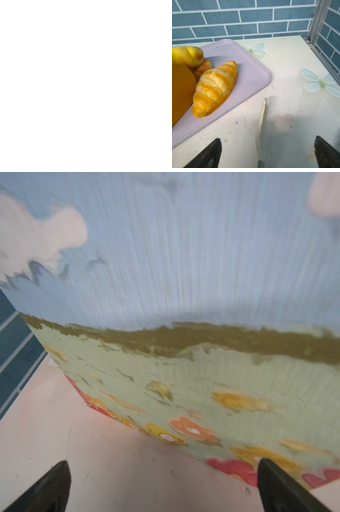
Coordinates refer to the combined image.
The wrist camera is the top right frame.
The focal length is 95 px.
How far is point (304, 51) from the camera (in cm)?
32.7
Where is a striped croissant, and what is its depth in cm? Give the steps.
Location: (215, 88)
Endpoints: (197, 117), (228, 61)
Span in pixels = sqrt((228 - 197)^2 + (117 - 61)^2) = 64 px
Real span ≈ 13.2 cm
Distance from the camera = focal length * real span / span in pixels = 95 * 13.2 / 64 = 19.6 cm
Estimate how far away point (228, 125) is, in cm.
17.6
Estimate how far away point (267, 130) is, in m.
0.170
